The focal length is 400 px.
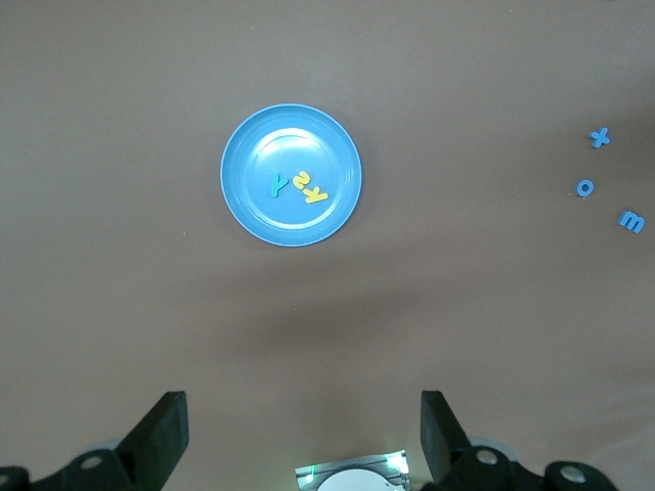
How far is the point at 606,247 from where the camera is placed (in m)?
0.621

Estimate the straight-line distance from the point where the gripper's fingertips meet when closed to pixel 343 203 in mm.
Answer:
434

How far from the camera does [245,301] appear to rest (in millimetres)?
616

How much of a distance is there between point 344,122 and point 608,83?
388 mm

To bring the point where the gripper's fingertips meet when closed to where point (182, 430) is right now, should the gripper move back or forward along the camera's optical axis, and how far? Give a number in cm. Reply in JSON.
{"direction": "back", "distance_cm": 1.9}

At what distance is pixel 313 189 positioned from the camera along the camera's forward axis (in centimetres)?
57.6

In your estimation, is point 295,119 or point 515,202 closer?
point 295,119

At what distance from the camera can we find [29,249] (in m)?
0.586

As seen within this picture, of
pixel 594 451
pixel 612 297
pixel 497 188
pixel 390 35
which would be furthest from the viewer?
pixel 594 451

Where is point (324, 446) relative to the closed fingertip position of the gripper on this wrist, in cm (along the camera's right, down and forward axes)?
(0.0, 27.4, 51.0)

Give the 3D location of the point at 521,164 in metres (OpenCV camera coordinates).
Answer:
(0.285, -0.128, 0.589)

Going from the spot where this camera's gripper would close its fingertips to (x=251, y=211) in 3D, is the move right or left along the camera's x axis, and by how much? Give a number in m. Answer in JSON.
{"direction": "left", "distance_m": 0.105}

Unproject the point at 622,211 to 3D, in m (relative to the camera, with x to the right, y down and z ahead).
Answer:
(0.453, -0.060, 0.610)

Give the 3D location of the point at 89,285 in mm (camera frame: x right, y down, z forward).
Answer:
(-368, 55, 601)

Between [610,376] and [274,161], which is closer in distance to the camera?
[274,161]

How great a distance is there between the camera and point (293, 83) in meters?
0.553

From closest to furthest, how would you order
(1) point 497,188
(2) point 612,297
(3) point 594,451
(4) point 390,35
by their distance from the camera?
(4) point 390,35
(1) point 497,188
(2) point 612,297
(3) point 594,451

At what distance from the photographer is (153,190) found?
0.575m

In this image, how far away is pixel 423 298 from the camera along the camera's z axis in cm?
62.6

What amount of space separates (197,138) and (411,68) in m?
0.320

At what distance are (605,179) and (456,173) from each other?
9.11 inches

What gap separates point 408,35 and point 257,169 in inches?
11.07

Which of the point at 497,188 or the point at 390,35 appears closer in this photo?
the point at 390,35

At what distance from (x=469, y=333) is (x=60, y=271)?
2.109 ft

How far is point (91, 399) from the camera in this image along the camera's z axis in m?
0.639

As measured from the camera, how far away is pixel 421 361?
2.128 ft

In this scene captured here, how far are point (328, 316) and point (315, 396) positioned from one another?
0.141m
